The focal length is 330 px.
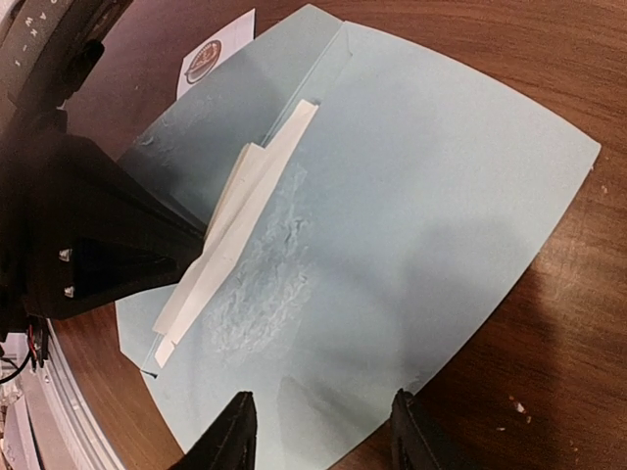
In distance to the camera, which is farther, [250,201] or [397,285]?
[250,201]

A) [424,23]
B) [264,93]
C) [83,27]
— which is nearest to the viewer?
[83,27]

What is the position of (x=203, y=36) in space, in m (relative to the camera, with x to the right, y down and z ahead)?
(-0.078, -0.134, 0.190)

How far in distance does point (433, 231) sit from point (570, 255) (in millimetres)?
43

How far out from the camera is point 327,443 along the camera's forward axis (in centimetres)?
10.4

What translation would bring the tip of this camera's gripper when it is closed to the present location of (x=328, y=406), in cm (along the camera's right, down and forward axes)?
(0.2, 0.6, 1.3)

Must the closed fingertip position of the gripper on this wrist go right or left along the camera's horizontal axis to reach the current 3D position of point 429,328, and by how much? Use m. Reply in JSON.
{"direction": "right", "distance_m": 0.032}

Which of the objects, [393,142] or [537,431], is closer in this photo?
[537,431]

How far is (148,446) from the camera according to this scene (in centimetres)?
16.9

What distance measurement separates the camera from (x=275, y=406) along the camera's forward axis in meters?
0.117

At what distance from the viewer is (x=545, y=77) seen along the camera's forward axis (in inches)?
3.22

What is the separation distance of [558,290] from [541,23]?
0.297 ft

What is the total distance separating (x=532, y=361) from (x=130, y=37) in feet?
1.407

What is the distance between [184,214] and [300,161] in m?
0.059

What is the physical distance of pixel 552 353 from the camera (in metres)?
0.073

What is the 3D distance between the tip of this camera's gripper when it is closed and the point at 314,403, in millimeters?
18

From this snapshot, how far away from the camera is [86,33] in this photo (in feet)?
0.220

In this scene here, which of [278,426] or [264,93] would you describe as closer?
[278,426]

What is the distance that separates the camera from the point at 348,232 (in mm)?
111

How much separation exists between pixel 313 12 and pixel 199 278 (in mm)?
130

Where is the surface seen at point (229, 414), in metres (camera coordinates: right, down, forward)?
(-0.023, 0.048, 0.077)

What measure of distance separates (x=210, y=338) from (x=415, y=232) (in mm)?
100

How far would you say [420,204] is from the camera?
99 millimetres

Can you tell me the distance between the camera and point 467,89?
3.77 inches

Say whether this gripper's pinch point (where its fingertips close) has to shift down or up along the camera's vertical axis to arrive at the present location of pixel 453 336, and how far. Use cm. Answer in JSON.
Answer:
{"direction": "up", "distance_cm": 2.4}

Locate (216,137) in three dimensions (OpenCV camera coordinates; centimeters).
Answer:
(-4.6, -4.3, 14.0)

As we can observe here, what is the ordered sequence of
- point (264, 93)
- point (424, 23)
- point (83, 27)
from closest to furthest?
point (83, 27) → point (424, 23) → point (264, 93)
